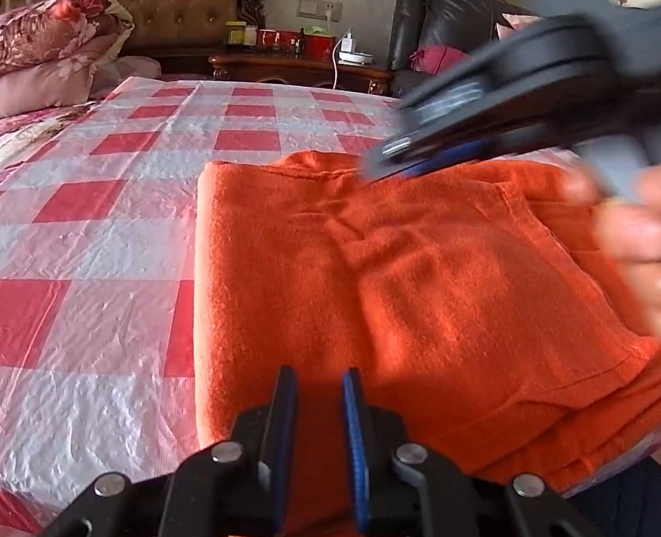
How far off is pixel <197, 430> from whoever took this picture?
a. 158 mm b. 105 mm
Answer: b. 105 mm
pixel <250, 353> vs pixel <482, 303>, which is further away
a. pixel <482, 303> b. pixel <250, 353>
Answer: a. pixel <482, 303>
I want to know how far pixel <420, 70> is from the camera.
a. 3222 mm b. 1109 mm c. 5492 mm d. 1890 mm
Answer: b. 1109 mm
